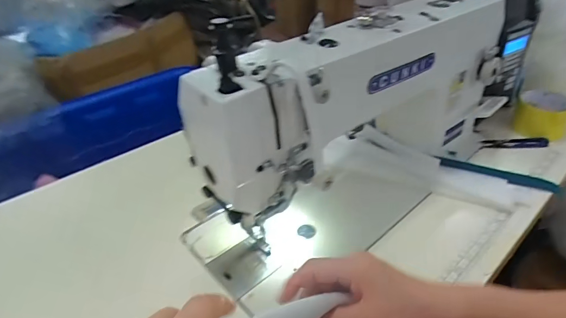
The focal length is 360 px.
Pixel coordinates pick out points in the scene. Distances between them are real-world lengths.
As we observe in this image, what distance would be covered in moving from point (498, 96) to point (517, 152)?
9.4 centimetres

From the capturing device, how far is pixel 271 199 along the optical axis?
1.216ft

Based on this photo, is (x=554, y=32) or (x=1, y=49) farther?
(x=1, y=49)

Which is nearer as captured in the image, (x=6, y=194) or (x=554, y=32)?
(x=554, y=32)

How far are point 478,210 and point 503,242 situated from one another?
0.06 meters

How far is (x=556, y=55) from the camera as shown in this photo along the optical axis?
23.28 inches

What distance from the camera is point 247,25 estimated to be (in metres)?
1.74

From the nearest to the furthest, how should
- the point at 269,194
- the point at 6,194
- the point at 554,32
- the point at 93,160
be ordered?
the point at 269,194 < the point at 554,32 < the point at 6,194 < the point at 93,160

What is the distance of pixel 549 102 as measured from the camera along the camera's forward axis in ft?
1.91

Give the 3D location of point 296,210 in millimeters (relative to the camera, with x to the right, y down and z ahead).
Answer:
(20, 68, 475)

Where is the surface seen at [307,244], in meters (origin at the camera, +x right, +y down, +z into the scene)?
(0.032, 0.105, 0.442)

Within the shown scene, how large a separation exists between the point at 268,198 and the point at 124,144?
0.88 metres

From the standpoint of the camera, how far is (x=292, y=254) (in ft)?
1.41

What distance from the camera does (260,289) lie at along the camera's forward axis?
389mm

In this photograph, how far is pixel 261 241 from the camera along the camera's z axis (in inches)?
17.40

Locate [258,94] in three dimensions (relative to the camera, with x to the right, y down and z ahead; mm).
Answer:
(-17, -50, 289)

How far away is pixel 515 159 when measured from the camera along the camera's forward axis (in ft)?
1.71

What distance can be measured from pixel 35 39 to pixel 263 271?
103.0 centimetres

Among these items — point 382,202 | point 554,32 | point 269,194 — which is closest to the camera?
point 269,194

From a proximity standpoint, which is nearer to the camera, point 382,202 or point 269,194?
point 269,194

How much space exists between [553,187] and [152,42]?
3.758 ft

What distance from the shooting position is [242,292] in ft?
1.28

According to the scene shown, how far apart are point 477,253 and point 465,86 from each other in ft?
0.80
